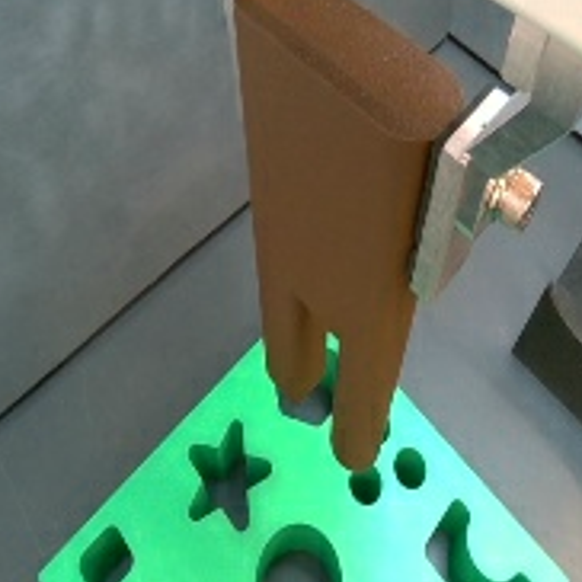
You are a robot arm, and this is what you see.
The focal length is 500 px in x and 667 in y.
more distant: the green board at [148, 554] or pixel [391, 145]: green board at [148, 554]
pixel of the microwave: no microwave in view
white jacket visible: no
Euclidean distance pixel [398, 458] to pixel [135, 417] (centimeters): 20.8
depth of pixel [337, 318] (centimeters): 17.1
